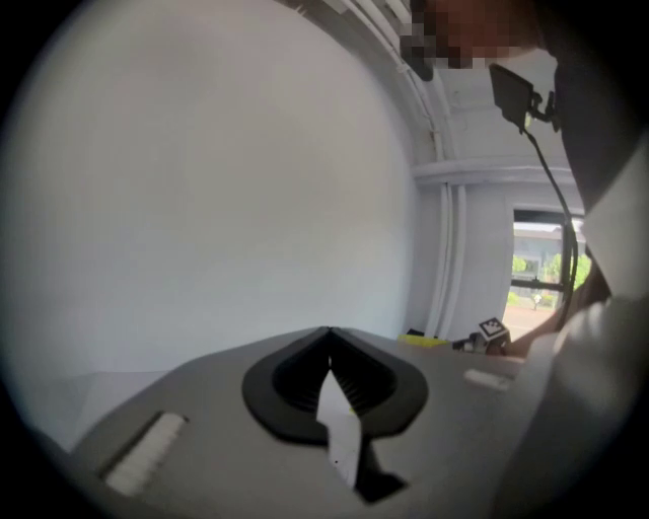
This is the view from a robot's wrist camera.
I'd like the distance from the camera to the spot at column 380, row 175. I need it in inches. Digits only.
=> 32.4
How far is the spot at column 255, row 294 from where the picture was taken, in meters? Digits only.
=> 0.413
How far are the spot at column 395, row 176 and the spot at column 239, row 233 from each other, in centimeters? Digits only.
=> 109.2
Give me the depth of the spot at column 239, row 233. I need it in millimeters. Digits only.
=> 365
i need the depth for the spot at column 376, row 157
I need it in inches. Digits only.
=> 30.6
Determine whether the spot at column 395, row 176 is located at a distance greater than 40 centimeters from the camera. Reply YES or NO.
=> YES
